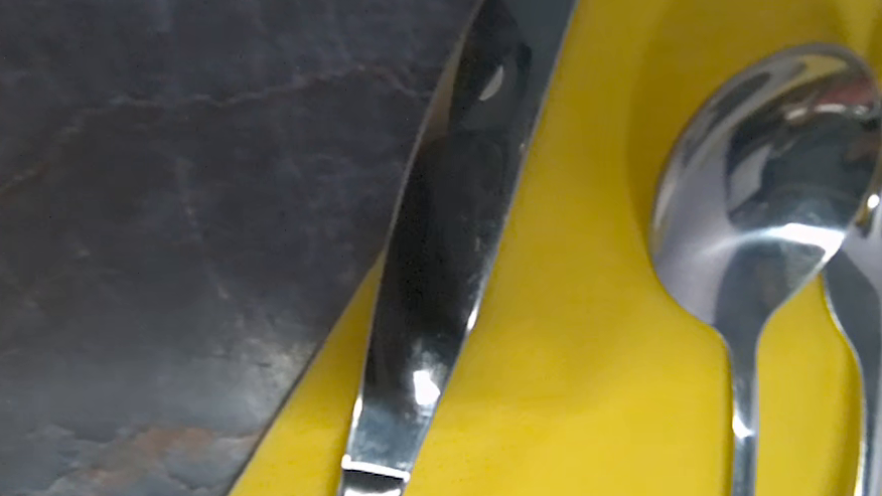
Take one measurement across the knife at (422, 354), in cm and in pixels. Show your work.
Physical span: about 1.5 cm
Endpoints: (370, 338), (454, 364)
Apparent span = sqrt((454 - 370)^2 + (364 - 338)^2) = 88 px
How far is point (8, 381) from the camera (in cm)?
10.8
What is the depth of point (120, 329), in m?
0.11
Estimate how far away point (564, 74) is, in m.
0.10
